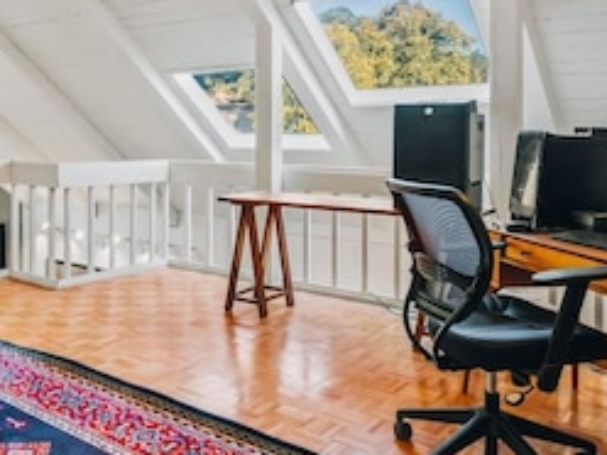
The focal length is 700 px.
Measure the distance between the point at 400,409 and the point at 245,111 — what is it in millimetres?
3269

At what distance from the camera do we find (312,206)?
3864mm

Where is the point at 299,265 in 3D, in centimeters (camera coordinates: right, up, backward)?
(-8, -30, -621)

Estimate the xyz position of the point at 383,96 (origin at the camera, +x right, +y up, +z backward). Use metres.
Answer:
(0.49, 0.88, -4.76)

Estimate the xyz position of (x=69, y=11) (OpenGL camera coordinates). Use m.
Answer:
(-1.74, 1.60, -4.86)

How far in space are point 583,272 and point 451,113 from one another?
1672mm

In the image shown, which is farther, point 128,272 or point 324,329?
point 128,272

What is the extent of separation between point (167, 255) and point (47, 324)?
6.19ft

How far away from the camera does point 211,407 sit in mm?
2800

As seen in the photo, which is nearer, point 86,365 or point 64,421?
point 64,421

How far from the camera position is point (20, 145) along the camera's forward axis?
286 inches

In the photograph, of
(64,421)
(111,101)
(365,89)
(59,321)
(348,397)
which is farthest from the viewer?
(111,101)

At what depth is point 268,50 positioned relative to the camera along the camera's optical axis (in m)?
4.40

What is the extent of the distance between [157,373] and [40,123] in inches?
170

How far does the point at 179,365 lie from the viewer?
325 cm

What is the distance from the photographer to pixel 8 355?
3189 mm

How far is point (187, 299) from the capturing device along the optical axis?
449cm

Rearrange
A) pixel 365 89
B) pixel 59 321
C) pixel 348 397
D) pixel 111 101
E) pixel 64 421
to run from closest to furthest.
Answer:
pixel 64 421 < pixel 348 397 < pixel 59 321 < pixel 365 89 < pixel 111 101

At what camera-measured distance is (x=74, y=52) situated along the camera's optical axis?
531 centimetres

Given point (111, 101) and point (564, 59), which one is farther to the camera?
point (111, 101)

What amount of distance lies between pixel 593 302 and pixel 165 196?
2.93 meters

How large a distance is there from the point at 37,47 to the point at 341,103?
2542 mm

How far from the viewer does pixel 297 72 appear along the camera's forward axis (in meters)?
4.81
